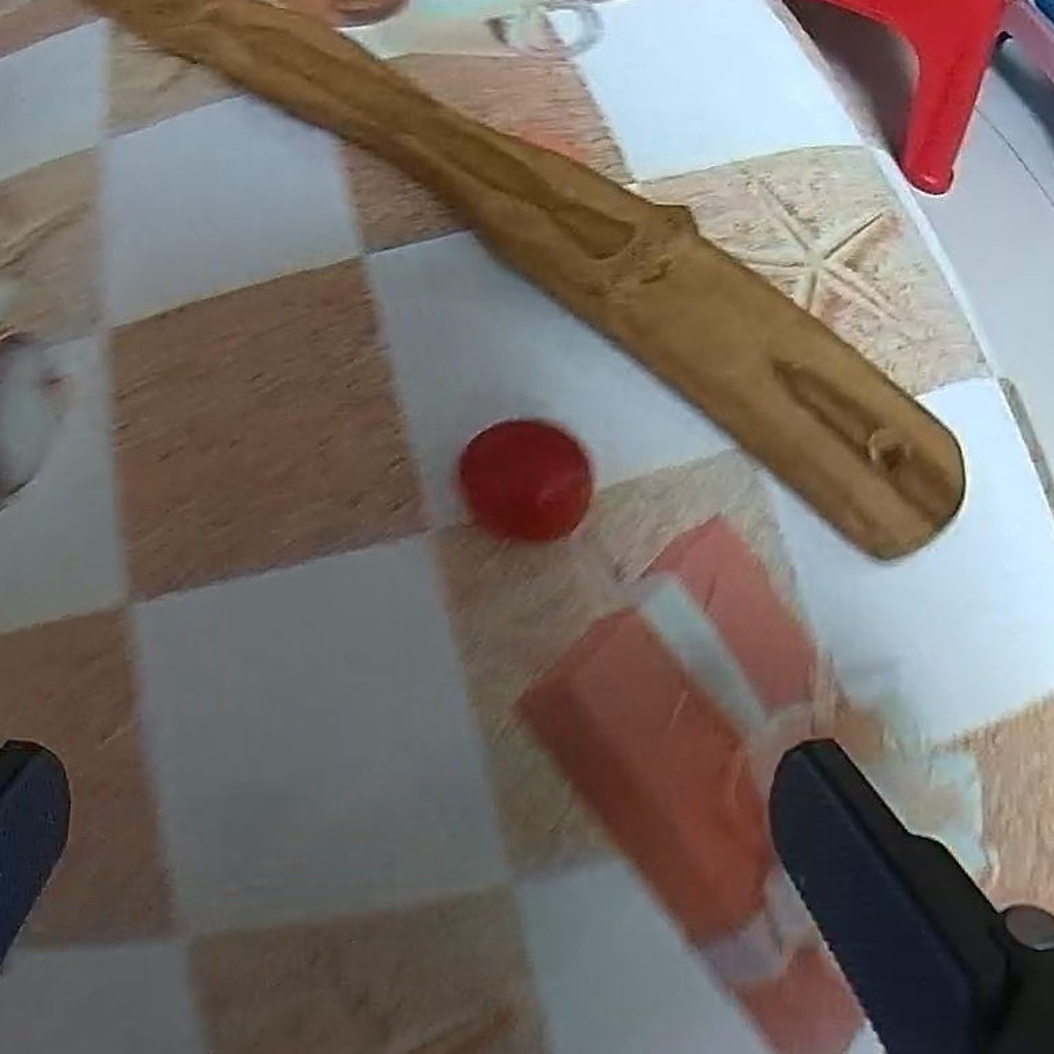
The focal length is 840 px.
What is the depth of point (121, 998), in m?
0.131
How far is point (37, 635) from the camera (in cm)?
15.8
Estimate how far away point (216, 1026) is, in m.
0.128
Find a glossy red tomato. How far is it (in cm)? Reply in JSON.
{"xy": [522, 475], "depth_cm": 14.3}
